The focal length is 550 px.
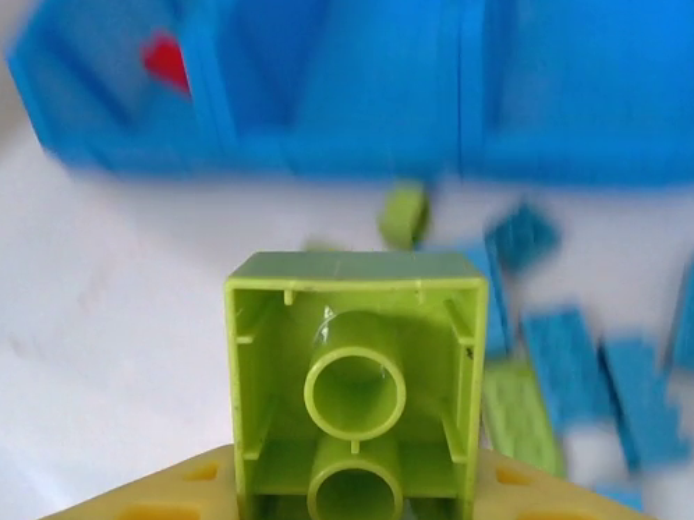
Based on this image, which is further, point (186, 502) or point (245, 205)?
point (245, 205)

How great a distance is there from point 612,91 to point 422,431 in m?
0.356

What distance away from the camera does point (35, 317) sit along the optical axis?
408 mm

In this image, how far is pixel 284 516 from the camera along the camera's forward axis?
0.217 ft

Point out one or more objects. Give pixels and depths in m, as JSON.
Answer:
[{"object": "yellow-green brick", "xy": [354, 407], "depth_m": 0.078}]

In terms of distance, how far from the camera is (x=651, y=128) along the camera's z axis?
0.346m

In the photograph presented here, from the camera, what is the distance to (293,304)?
0.270 ft

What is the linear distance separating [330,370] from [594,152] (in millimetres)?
258

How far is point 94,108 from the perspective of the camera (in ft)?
1.412

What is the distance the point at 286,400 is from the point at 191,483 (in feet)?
0.059

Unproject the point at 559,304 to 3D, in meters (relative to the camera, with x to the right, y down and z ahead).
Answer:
(0.122, 0.026, 0.313)

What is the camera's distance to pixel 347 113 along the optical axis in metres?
0.417

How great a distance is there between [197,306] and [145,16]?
0.270 meters

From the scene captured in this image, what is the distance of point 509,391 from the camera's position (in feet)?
0.942

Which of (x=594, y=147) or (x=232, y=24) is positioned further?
(x=232, y=24)

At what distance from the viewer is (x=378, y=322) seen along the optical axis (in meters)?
0.079

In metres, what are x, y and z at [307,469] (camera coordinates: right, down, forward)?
(-0.006, 0.031, 0.079)

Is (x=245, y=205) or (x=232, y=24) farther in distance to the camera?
(x=245, y=205)
